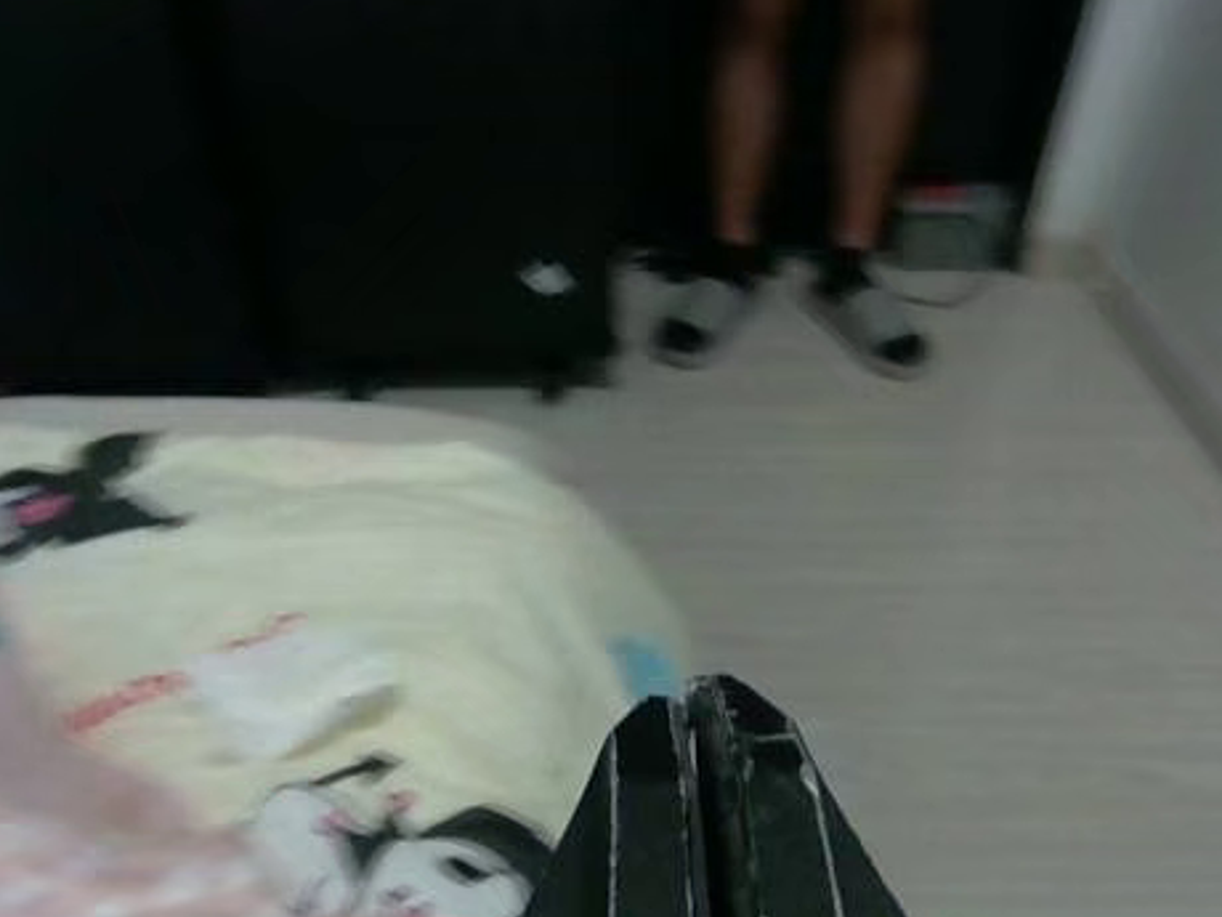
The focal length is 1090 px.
> the small white tissue, width
Tell me briefly.
I'd estimate 93mm.
